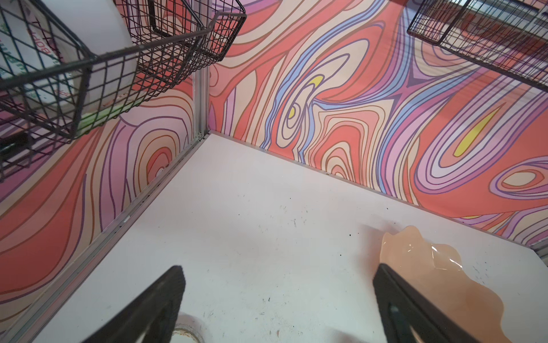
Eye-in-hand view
farthest of the point at (311, 15) and the point at (96, 173) - The point at (311, 15)
the point at (108, 175) or the point at (466, 186) in front - The point at (108, 175)
the point at (424, 312)-to-point at (320, 257) depth gap - 34.7 cm
Euclidean the point at (96, 173)–the point at (108, 175) - 2.4 cm
the point at (252, 271) distance from viewpoint - 35.8 cm
the point at (424, 312) / the point at (311, 15) distance - 52.6 cm
